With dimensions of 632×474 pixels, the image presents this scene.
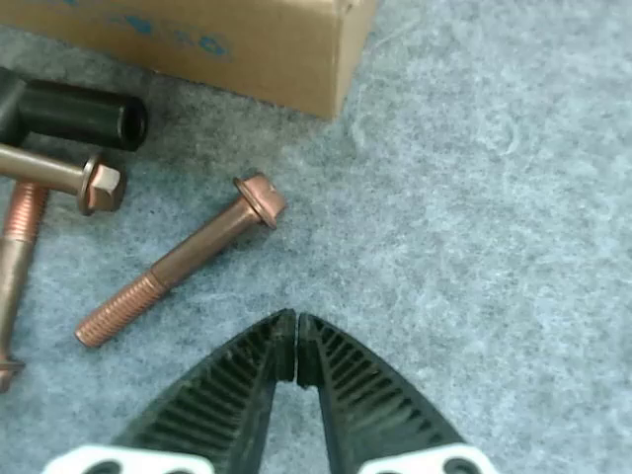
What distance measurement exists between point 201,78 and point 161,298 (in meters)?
0.077

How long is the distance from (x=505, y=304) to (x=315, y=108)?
0.090 m

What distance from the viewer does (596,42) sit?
0.164 meters

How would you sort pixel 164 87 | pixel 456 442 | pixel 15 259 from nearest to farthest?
pixel 456 442 < pixel 15 259 < pixel 164 87

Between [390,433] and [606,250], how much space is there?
107 mm

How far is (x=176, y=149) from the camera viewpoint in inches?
6.13

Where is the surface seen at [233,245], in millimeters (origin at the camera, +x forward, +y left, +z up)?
(148, 31, -3)

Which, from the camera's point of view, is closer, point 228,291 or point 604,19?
point 228,291

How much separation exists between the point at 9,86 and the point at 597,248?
201 millimetres

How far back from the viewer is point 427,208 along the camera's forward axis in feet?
0.492

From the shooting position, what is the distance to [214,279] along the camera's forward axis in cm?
14.5

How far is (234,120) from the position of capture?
15.8 cm

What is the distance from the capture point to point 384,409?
0.292ft

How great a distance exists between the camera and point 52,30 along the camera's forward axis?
6.43 inches

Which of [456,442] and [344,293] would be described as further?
[344,293]

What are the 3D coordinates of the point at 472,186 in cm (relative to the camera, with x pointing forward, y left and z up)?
(15.2, -4.9, 1.7)

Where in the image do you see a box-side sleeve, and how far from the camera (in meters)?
[85, 114], 0.143 meters

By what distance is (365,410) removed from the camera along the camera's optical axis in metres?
0.089
